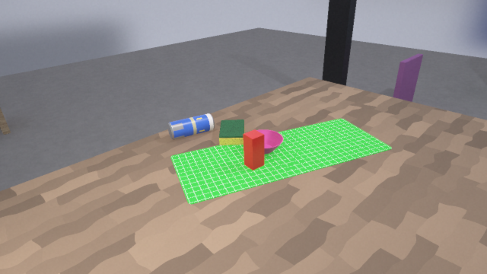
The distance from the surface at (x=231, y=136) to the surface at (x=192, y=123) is 5.3 inches.
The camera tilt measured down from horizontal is 28°.
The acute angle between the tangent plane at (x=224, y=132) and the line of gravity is 89°.
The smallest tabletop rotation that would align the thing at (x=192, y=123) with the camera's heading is 64°.
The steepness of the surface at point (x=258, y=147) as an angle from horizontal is 90°.
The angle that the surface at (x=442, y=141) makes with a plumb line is 90°.
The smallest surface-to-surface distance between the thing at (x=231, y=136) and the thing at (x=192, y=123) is 0.8 inches.
